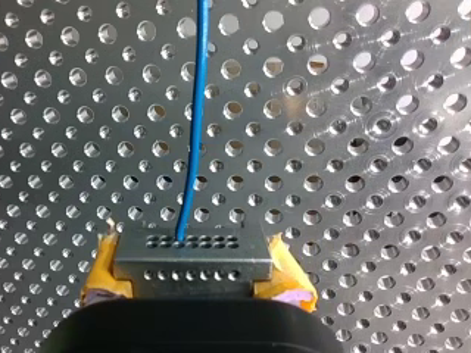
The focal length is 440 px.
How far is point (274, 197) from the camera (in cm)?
23.9
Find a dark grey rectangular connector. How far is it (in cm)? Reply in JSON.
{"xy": [211, 265], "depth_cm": 11.4}
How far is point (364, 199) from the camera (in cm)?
23.0
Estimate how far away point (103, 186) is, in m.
0.26
